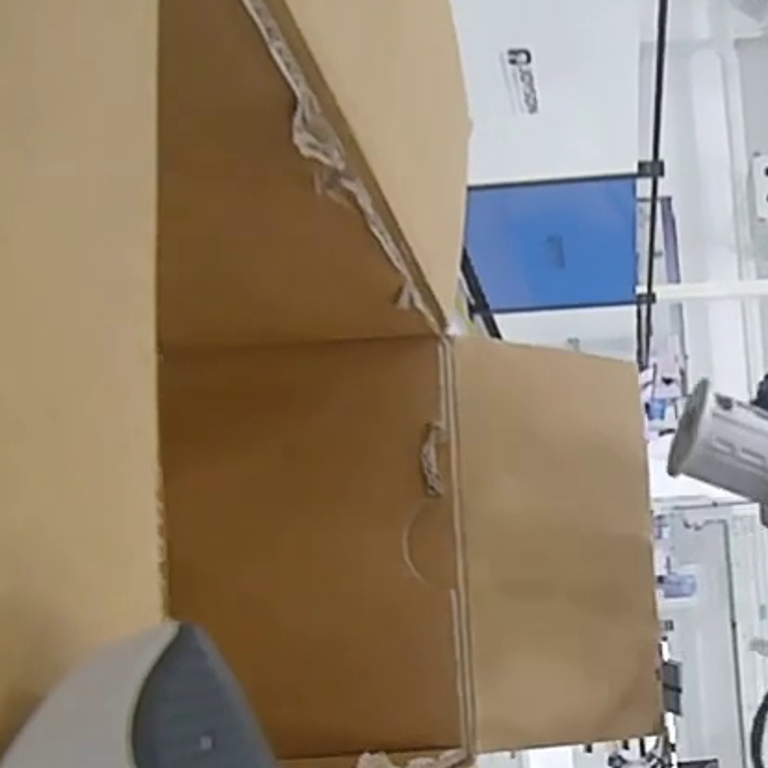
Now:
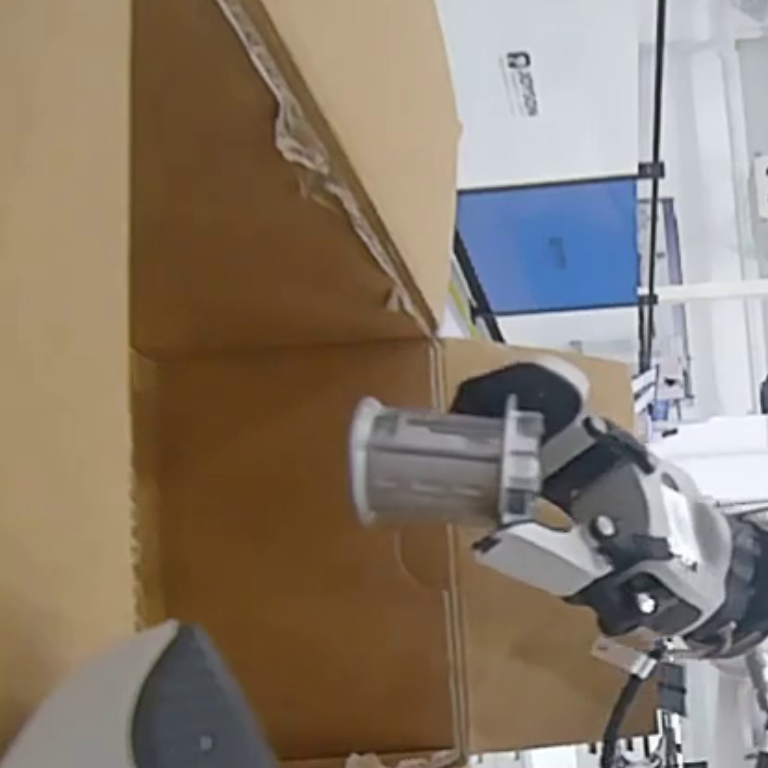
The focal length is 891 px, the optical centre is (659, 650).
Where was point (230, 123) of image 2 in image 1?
[248, 117]
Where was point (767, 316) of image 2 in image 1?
[764, 316]
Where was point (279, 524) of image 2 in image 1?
[286, 521]
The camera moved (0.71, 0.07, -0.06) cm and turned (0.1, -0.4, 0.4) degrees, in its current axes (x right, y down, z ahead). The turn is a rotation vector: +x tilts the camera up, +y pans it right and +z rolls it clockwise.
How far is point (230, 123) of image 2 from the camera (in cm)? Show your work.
Same point in image 1: (248, 117)
Lens distortion: too large to triangulate
Depth ≈ 29.1 cm
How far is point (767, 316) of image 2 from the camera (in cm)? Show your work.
Same point in image 1: (764, 316)
Lens distortion: small
Corrected for the turn = (764, 316) rotated by (-0.1, 0.4, -0.4) degrees = (768, 317)
Shift in x = 768 − 767 = 1 px, too small to triangulate
Depth ≈ 632.0 cm
